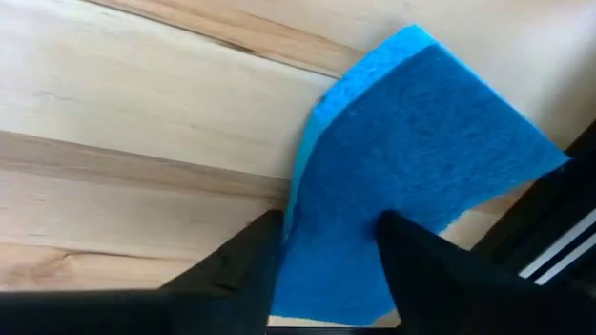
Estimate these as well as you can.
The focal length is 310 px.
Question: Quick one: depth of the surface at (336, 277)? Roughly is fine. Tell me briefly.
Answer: 5 in.

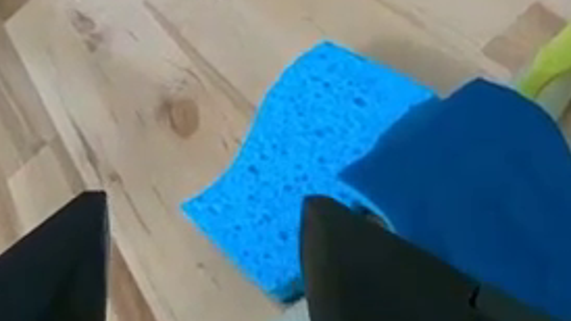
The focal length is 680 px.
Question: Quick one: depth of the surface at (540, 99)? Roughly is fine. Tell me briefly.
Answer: 11 in.

